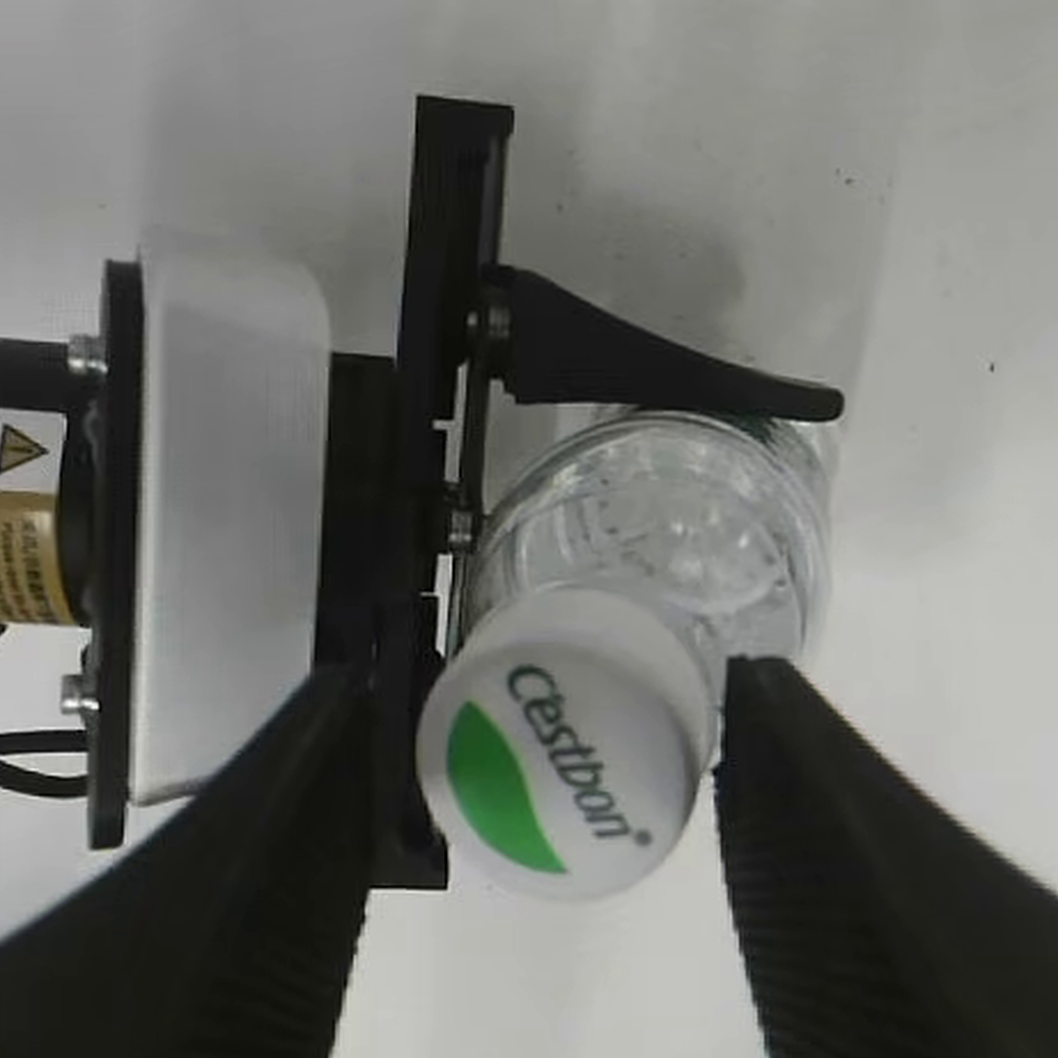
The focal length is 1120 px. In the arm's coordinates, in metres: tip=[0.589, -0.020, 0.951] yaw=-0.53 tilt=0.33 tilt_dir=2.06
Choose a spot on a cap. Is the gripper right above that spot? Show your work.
Cap: pixel (568, 769)
Where the gripper would land: (548, 743)
Error right in the picture ≈ 0.004 m
Error up in the picture ≈ 0.000 m
Picture right, in the arm's axes = (cos(yaw), sin(yaw)) = (cos(-0.53), sin(-0.53)) = (0.863, -0.506)
Picture up, in the arm's axes = (-sin(yaw), cos(yaw)) = (0.506, 0.863)
Move = error right * picture right + error up * picture up = 0.004 * (0.863, -0.506) + 0.000 * (0.506, 0.863) = (0.003, -0.002) m
New position = tip + move = (0.589, -0.020) + (0.003, -0.002) = (0.592, -0.022) m
Distance to move = sqrt(0.003^2 + (-0.002)^2) = 0.004 m
Lined up (within 0.02 m)? 0.004 < 0.02, so yes
